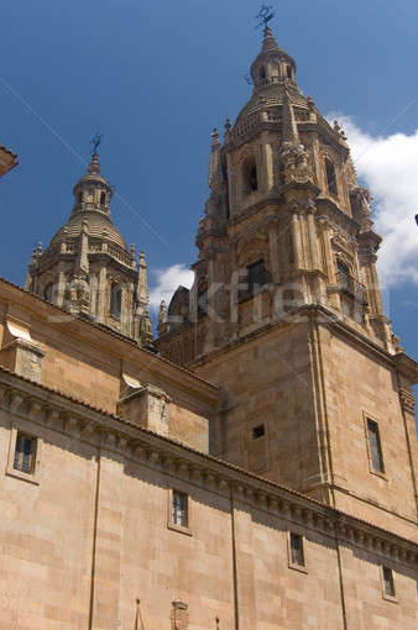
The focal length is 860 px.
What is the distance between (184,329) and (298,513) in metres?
12.6

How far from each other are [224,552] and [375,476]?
9.54 meters

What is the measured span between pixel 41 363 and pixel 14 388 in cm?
519

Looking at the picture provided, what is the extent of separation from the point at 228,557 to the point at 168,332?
15658 mm

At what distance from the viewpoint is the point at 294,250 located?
3046cm

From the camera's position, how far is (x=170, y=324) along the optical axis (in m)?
35.3

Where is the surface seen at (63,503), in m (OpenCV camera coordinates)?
(-2.81, 3.65, 16.67)

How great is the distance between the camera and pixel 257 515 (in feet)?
69.5

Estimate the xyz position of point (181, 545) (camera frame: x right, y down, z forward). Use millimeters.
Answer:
(-601, 4985, 18612)

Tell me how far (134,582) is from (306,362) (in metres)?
11.8

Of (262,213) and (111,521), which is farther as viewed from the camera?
(262,213)

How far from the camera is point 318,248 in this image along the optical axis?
30.9 metres

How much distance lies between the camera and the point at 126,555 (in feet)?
57.0

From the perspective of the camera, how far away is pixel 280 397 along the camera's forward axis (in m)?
27.8

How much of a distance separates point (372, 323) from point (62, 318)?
12833 millimetres

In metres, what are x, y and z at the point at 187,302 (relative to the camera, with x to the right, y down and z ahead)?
(-0.90, -0.54, 35.79)

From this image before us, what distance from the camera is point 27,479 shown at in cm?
1618

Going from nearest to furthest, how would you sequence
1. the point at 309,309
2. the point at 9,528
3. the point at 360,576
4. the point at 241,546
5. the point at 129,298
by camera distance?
1. the point at 9,528
2. the point at 241,546
3. the point at 360,576
4. the point at 309,309
5. the point at 129,298

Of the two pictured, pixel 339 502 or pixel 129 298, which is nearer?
pixel 339 502

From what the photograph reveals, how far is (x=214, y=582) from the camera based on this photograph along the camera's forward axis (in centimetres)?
1901

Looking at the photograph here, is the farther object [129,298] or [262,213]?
[129,298]

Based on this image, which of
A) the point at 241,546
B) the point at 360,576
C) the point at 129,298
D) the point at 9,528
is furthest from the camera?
the point at 129,298

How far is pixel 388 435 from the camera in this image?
29.3m
